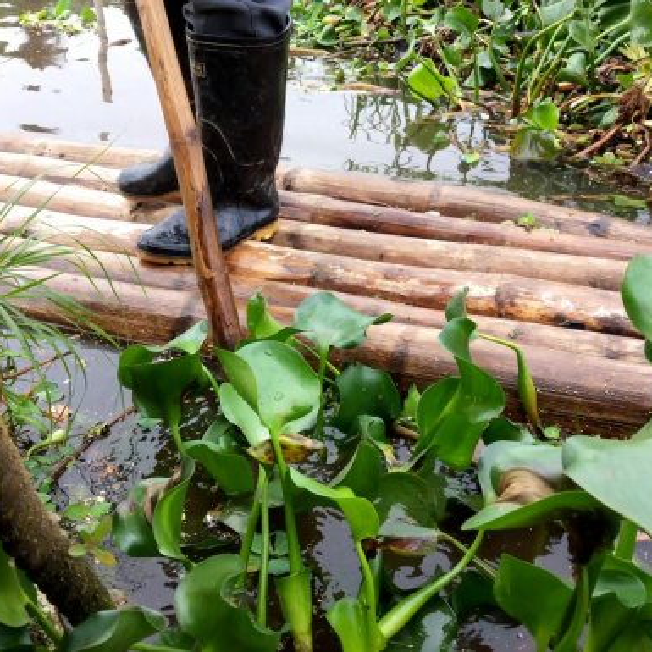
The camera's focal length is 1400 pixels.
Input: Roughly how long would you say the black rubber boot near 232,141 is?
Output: I'd guess 0.38 metres.
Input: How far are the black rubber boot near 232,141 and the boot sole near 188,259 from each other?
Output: I'd say 0.21 metres.
